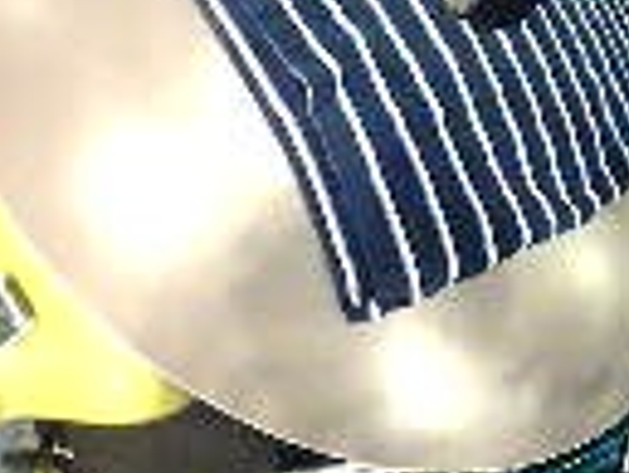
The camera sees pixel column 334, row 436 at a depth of 26.7 cm.
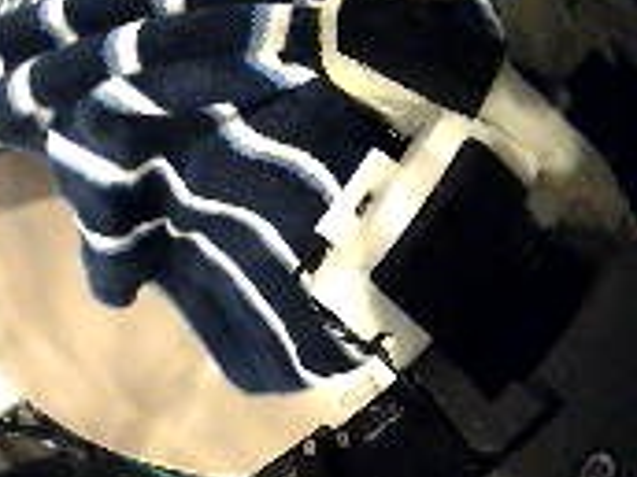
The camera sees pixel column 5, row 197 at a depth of 12.5 cm.
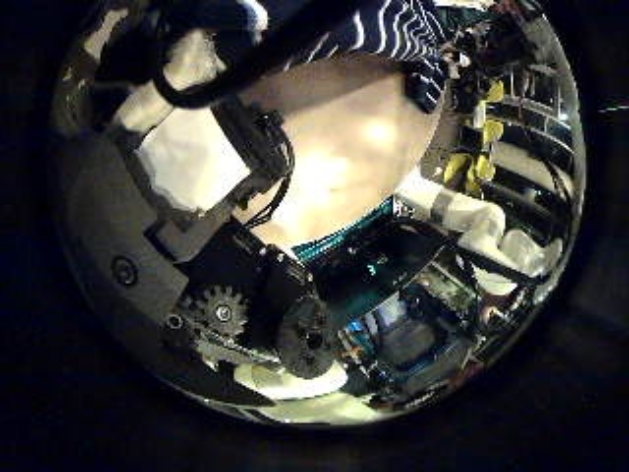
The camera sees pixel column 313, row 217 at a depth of 24.6 cm.
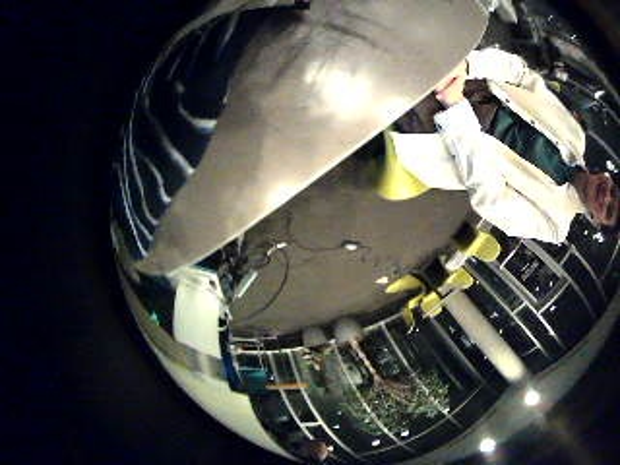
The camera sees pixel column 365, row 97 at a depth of 7.8 cm.
